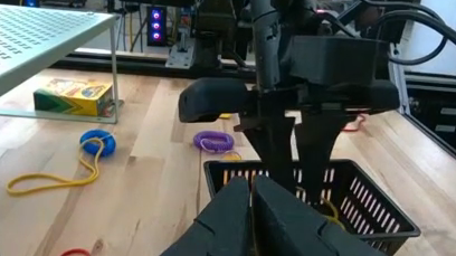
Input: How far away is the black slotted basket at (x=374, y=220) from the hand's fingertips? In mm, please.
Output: 257
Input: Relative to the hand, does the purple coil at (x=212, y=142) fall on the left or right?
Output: left
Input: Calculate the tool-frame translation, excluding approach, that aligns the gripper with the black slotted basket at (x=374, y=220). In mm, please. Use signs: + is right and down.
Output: [129, 134]
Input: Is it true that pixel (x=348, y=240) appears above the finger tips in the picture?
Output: no
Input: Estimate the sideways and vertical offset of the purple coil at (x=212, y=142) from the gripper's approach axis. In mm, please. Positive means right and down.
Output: [-18, 134]
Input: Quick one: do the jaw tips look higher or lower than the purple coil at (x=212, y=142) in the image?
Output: lower
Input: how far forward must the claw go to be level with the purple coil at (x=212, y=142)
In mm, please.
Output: 358
